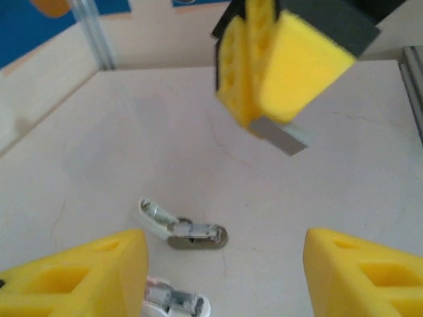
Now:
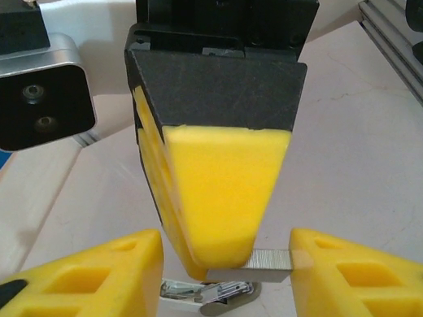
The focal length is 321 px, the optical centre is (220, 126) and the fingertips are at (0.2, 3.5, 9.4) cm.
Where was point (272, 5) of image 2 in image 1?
out of view
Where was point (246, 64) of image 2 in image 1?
[345, 7]
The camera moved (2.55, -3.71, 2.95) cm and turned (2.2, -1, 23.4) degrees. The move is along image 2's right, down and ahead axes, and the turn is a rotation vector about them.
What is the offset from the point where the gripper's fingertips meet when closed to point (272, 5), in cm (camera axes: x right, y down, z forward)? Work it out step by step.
Match in image 1: out of view, so can't triangulate
Depth by eye ≈ 11.3 cm
Right of the camera = (x - centre x) * depth / focal length = (272 - 220) * 11.3 / 321 = 1.8 cm
Down from the camera = (y - centre y) * depth / focal length = (5 - 126) * 11.3 / 321 = -4.3 cm
From the fingertips = (right, down, depth) - fingertips = (1.8, -4.3, 11.3) - (0.2, 3.5, 9.4) = (1.6, -7.8, 1.9) cm
Between the fingers? no
